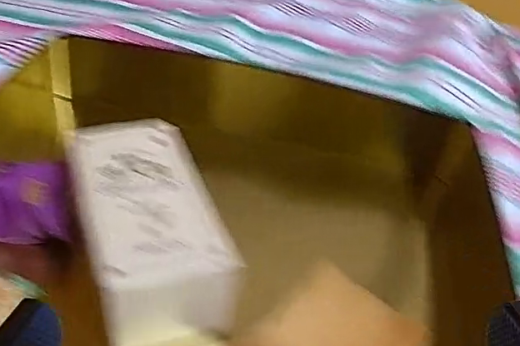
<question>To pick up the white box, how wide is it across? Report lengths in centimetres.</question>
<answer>around 5.5 cm</answer>
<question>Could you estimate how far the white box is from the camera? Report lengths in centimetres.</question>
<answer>around 18.4 cm</answer>
